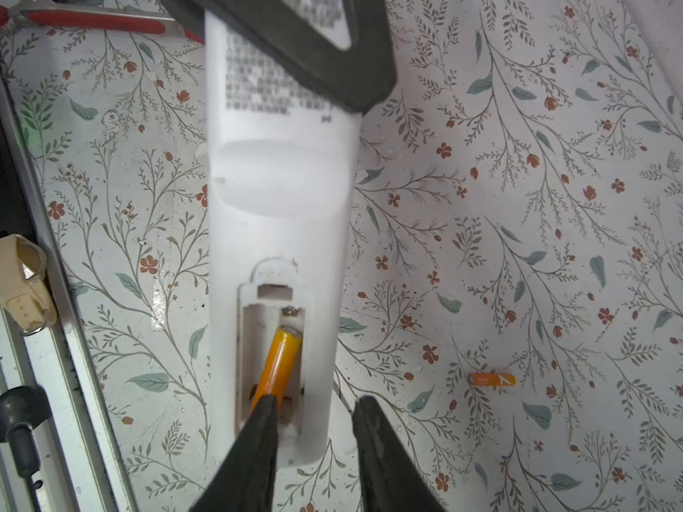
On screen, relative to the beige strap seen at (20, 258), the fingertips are lower.
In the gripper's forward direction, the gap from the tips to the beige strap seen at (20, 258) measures 13.6 centimetres.
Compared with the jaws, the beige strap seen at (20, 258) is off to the left.
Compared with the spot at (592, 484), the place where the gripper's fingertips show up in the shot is higher.
